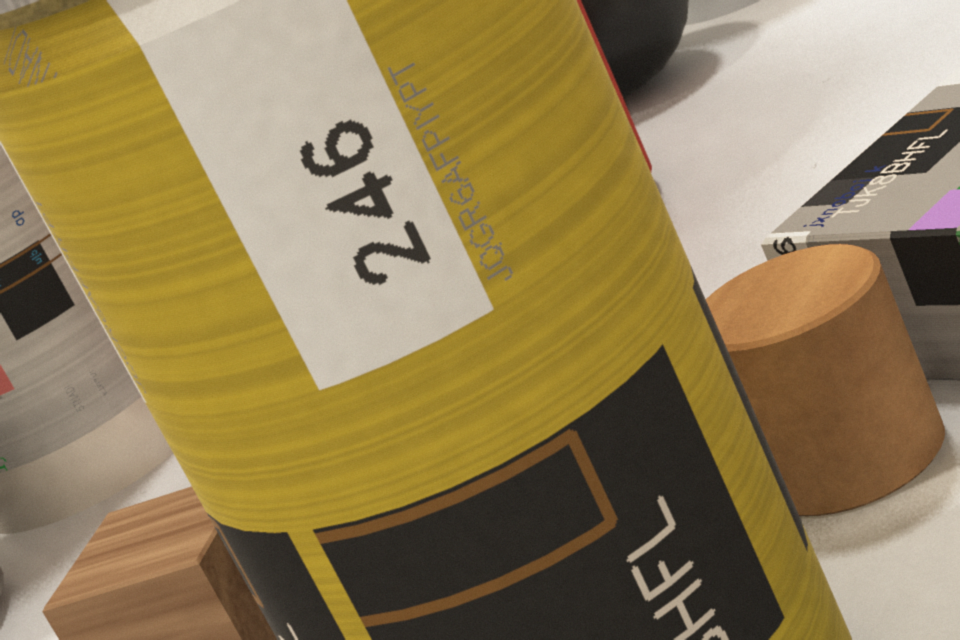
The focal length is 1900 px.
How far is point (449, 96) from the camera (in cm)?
18.4
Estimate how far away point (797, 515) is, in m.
0.23
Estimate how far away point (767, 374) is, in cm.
27.0
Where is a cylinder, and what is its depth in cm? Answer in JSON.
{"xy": [830, 375], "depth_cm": 26.8}
